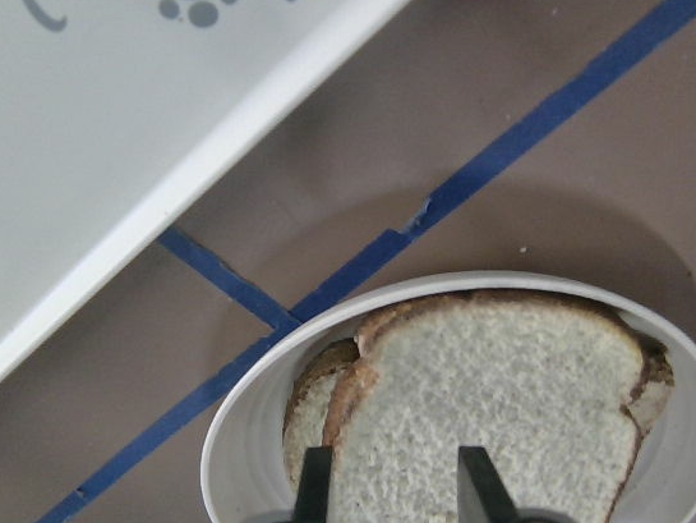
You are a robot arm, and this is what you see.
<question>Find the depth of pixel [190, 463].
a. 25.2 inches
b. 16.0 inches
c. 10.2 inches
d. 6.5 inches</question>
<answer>c</answer>
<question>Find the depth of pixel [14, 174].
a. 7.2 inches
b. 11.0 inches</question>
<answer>a</answer>
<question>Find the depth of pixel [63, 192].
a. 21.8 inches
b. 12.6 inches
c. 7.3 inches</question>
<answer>c</answer>
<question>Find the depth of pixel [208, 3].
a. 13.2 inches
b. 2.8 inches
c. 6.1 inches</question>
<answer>c</answer>
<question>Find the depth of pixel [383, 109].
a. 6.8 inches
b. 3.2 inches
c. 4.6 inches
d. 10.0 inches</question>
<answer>a</answer>
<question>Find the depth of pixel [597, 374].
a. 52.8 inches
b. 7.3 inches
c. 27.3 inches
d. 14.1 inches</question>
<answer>b</answer>
